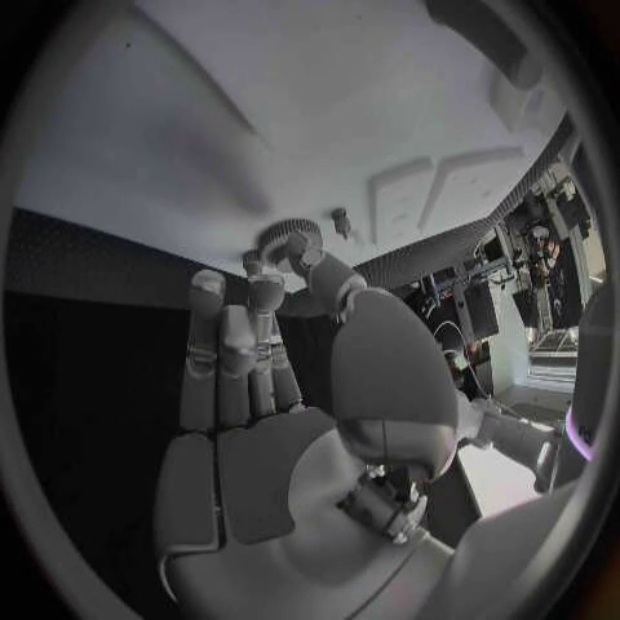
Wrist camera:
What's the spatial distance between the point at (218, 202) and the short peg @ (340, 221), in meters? 0.093 meters
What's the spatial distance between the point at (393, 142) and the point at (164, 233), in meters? 0.160 meters
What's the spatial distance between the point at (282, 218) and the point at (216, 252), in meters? 0.066 meters
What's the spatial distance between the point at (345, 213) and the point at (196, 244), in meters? 0.127 meters
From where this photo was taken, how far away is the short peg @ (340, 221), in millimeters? 135 millimeters
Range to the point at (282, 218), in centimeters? 13.1 centimeters
